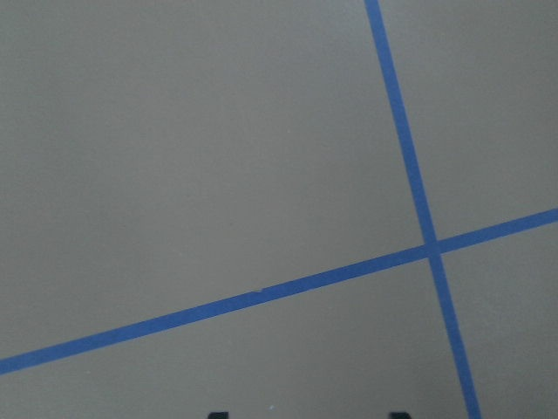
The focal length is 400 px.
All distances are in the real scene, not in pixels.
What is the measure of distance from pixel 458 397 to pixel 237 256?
0.200 m

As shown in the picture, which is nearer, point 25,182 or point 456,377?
point 25,182

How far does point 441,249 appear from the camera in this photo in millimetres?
305

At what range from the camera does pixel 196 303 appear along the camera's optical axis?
0.287m

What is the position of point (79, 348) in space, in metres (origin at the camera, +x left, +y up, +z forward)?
(0.138, -0.095, 0.280)

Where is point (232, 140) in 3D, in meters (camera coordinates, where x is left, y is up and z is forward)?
(0.033, 0.051, 0.289)

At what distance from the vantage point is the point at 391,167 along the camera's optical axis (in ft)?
0.986

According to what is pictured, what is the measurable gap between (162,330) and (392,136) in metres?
0.217

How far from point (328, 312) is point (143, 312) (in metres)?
0.132

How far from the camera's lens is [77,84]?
278 mm

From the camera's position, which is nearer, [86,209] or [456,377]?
[86,209]

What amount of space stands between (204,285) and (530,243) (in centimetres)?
25.0

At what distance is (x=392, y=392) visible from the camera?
302 mm

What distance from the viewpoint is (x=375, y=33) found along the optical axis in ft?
0.979

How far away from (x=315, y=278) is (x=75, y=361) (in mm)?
177

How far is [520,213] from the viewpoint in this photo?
12.24 inches

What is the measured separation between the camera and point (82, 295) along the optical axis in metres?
0.280

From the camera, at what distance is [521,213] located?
0.311m

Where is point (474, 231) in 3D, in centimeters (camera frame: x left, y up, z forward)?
(-14.9, -1.6, 30.7)

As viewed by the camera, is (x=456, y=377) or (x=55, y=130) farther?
(x=456, y=377)
